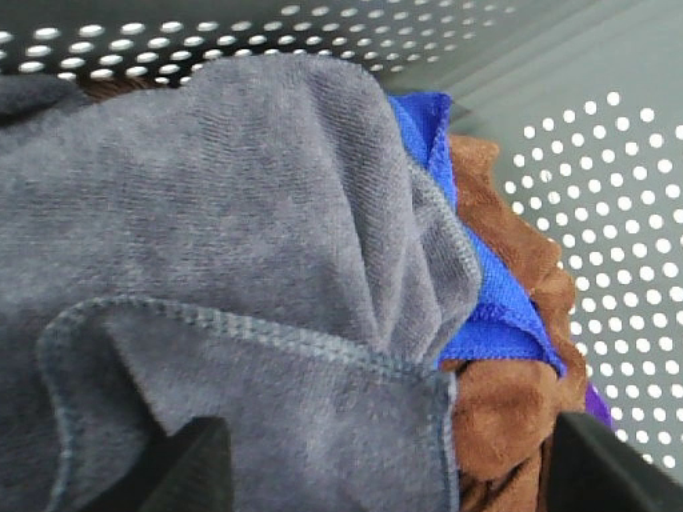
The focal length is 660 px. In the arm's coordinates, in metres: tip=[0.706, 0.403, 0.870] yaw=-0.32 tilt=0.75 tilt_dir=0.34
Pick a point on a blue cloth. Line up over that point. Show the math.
Blue cloth: pixel (504, 328)
Where the gripper would land: (290, 436)
Error right in the picture ≈ 0.098 m
Error up in the picture ≈ 0.026 m
Picture right, in the arm's axes = (cos(yaw), sin(yaw)) = (cos(-0.32), sin(-0.32)) = (0.949, -0.315)
Picture up, in the arm's axes = (-sin(yaw), cos(yaw)) = (0.315, 0.949)
Move = error right × picture right + error up × picture up = 0.098 × (0.949, -0.315) + 0.026 × (0.315, 0.949) = (0.101, -0.006) m
New position = tip + move = (0.706, 0.403) + (0.101, -0.006) = (0.807, 0.397) m
Length of the move = √(0.101² + (-0.006)²) = 0.101 m
Lined up already (within 0.02 m)? 0.101 ≥ 0.02, so no
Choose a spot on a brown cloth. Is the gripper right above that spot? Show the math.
Brown cloth: pixel (511, 402)
Where the gripper would land: (290, 436)
Error right in the picture ≈ 0.103 m
Error up in the picture ≈ 0.000 m
Picture right, in the arm's axes = (cos(yaw), sin(yaw)) = (cos(-0.32), sin(-0.32)) = (0.949, -0.315)
Picture up, in the arm's axes = (-sin(yaw), cos(yaw)) = (0.315, 0.949)
Move = error right × picture right + error up × picture up = 0.103 × (0.949, -0.315) + 0.000 × (0.315, 0.949) = (0.098, -0.032) m
New position = tip + move = (0.706, 0.403) + (0.098, -0.032) = (0.804, 0.371) m
Length of the move = √(0.098² + (-0.032)²) = 0.103 m
Lined up (within 0.02 m)? 0.103 ≥ 0.02, so no
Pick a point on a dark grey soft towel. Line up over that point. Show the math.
Dark grey soft towel: pixel (255, 195)
Where the gripper would land: (290, 436)
Error right in the picture ≈ 0.002 m
Error up in the picture ≈ 0.060 m
Picture right, in the arm's axes = (cos(yaw), sin(yaw)) = (cos(-0.32), sin(-0.32)) = (0.949, -0.315)
Picture up, in the arm's axes = (-sin(yaw), cos(yaw)) = (0.315, 0.949)
Move = error right × picture right + error up × picture up = 0.002 × (0.949, -0.315) + 0.060 × (0.315, 0.949) = (0.021, 0.056) m
New position = tip + move = (0.706, 0.403) + (0.021, 0.056) = (0.727, 0.459) m
Length of the move = √(0.021² + 0.056²) = 0.060 m
Lined up already (within 0.02 m)? 0.060 ≥ 0.02, so no
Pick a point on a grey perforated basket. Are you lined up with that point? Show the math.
Grey perforated basket: pixel (614, 102)
Where the gripper would land: (290, 436)
Error right in the picture ≈ 0.149 m
Error up in the picture ≈ 0.116 m
Picture right, in the arm's axes = (cos(yaw), sin(yaw)) = (cos(-0.32), sin(-0.32)) = (0.949, -0.315)
Picture up, in the arm's axes = (-sin(yaw), cos(yaw)) = (0.315, 0.949)
Move = error right × picture right + error up × picture up = 0.149 × (0.949, -0.315) + 0.116 × (0.315, 0.949) = (0.178, 0.063) m
New position = tip + move = (0.706, 0.403) + (0.178, 0.063) = (0.884, 0.466) m
Length of the move = √(0.178² + 0.063²) = 0.189 m
Lined up (within 0.02 m)? 0.189 ≥ 0.02, so no
